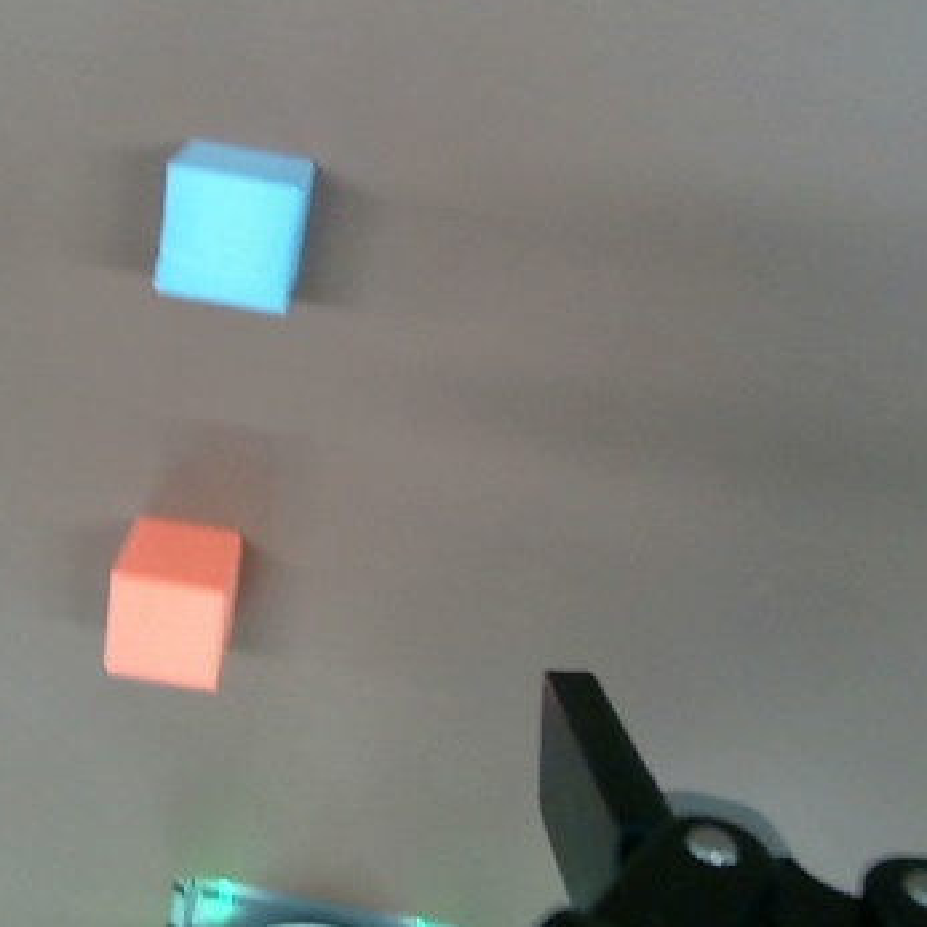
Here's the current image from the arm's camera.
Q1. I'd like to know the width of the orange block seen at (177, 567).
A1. It measures about 2.6 inches.

